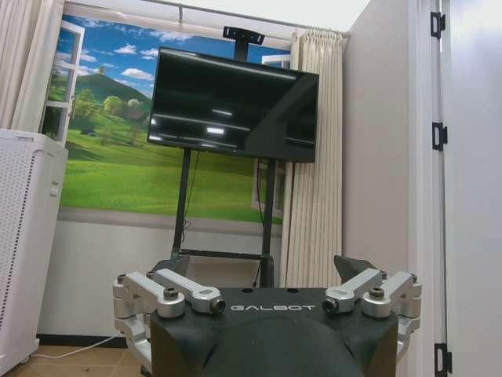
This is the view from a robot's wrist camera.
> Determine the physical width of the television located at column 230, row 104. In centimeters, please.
55.8
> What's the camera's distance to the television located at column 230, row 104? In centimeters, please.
178.1
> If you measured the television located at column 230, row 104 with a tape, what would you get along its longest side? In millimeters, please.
963
